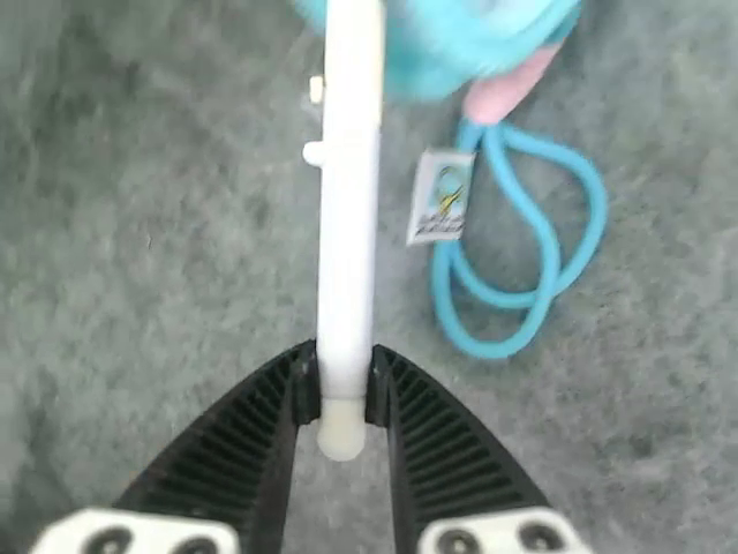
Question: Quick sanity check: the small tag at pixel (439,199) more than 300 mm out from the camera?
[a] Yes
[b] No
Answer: b

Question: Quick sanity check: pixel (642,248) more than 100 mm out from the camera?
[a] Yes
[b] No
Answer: a

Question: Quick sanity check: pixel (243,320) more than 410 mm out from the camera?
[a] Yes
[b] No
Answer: b

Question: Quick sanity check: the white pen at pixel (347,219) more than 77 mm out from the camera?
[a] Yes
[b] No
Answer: a

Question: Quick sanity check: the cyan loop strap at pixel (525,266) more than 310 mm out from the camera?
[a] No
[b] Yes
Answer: a

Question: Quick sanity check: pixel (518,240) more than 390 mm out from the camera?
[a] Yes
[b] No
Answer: b

